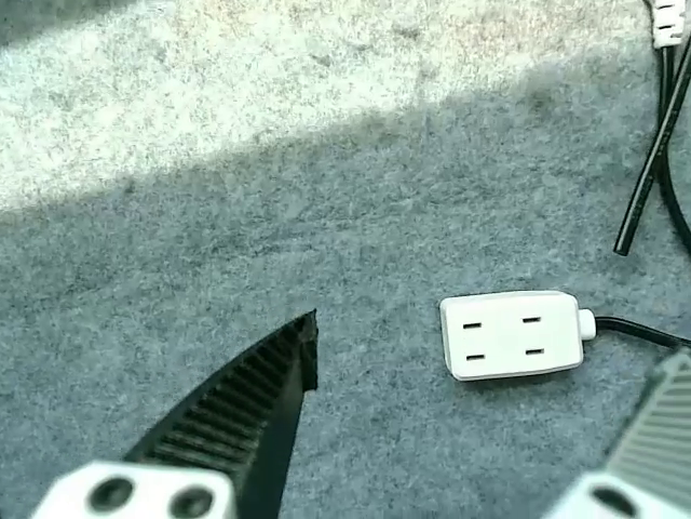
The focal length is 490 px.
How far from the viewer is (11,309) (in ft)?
0.718

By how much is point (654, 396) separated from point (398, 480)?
142mm

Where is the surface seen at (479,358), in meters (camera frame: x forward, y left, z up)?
(0.174, -0.048, -0.035)

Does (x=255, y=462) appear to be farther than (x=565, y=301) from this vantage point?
No

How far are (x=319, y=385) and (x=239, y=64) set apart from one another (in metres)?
0.134

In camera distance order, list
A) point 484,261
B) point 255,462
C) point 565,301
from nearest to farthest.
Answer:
point 255,462, point 565,301, point 484,261

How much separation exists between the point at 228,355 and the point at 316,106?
109 millimetres

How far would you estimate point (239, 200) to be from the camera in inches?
7.89

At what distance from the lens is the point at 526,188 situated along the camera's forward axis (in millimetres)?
185

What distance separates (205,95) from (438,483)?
184mm

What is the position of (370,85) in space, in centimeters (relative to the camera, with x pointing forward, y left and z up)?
(19.0, -1.0, 6.8)

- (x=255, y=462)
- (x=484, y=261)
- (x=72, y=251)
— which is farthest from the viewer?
(x=72, y=251)

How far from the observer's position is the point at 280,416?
0.100 meters

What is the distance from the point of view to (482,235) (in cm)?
18.9

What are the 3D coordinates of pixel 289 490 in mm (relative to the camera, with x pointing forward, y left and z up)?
(209, 24, -98)

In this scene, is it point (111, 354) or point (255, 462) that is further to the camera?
point (111, 354)

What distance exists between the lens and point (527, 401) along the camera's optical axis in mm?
192

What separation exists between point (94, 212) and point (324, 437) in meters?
0.137

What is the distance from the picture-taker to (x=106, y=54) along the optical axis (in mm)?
203

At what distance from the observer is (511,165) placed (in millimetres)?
185

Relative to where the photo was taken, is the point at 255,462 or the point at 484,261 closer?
the point at 255,462

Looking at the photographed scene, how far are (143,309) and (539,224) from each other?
0.167 m

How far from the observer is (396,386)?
19.9cm
